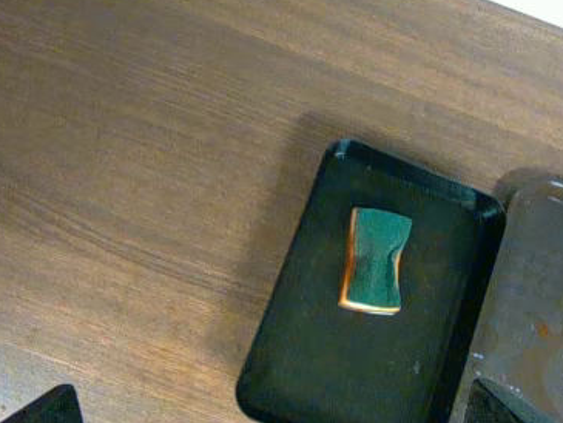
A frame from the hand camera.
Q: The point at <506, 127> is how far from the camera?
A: Roughly 55.3 centimetres.
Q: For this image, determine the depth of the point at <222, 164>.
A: Roughly 51.1 centimetres.
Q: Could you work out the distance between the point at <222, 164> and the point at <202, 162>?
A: Roughly 2.0 centimetres.
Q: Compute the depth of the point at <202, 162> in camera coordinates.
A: Roughly 50.9 centimetres.
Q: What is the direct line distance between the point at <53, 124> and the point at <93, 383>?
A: Roughly 25.7 centimetres.
